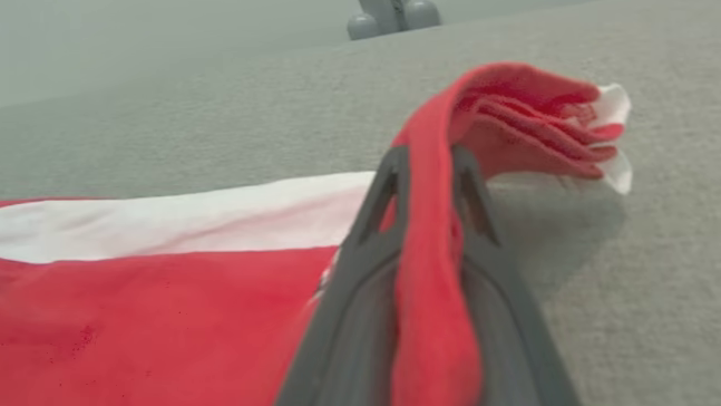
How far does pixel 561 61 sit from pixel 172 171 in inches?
7.94

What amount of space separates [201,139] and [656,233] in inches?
9.03

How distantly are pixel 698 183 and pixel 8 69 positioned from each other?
908mm

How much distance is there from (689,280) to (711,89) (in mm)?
97

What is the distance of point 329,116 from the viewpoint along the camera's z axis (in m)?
0.28

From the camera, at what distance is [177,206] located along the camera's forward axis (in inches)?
8.96

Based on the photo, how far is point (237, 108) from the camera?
0.32m

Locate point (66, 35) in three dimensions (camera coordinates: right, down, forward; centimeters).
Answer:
(-38.5, -22.2, 74.1)

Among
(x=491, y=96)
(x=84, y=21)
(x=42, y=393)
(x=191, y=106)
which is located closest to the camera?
(x=491, y=96)

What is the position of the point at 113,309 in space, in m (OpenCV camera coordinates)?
(-0.082, 0.035, 0.200)

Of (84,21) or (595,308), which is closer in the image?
(595,308)

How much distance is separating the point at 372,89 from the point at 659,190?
0.16m

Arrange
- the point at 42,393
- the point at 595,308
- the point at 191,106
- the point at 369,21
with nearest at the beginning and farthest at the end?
the point at 595,308, the point at 42,393, the point at 191,106, the point at 369,21

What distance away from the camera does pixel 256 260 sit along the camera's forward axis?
0.647 feet

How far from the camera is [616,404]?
140 millimetres

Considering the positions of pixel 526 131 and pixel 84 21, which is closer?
pixel 526 131

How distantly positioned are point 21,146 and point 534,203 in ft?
1.12

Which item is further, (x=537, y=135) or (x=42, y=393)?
(x=42, y=393)

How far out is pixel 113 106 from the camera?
38.6cm

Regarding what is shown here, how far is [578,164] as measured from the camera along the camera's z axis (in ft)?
0.50

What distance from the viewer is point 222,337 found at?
0.18m

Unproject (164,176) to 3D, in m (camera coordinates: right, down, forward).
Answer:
(-0.096, -0.014, 0.285)

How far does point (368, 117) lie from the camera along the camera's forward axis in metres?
0.27
